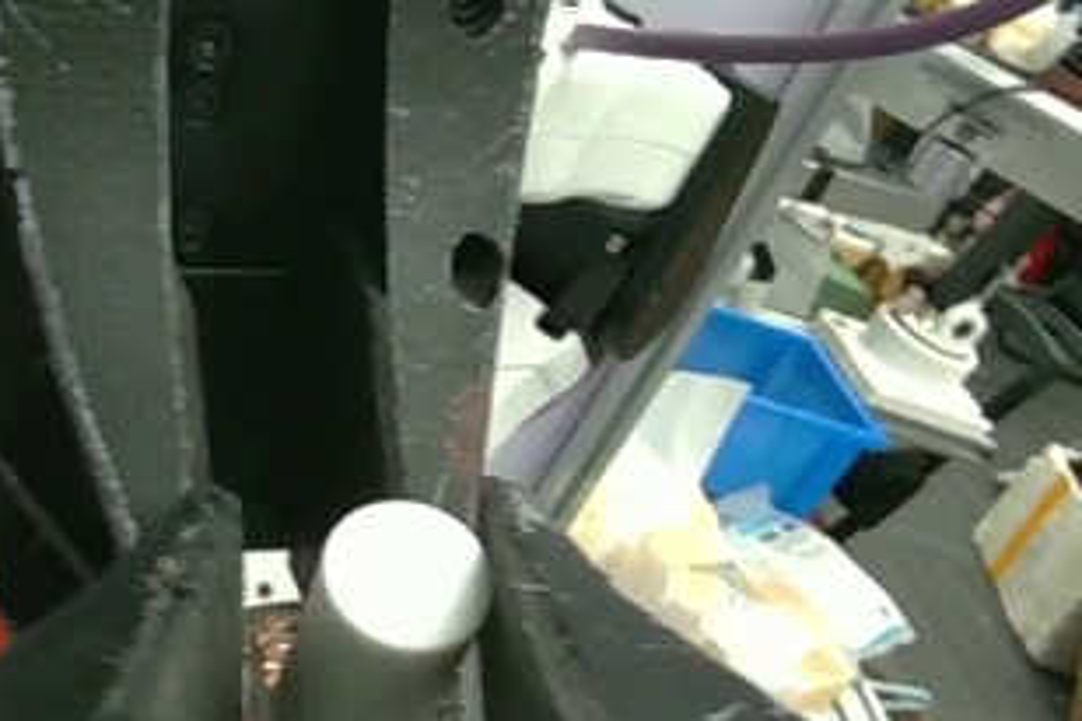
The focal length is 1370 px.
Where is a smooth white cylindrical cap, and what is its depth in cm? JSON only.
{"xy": [400, 589], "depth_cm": 11.6}
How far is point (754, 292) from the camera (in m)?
1.340
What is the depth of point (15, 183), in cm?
15.7
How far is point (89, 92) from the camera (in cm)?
15.8
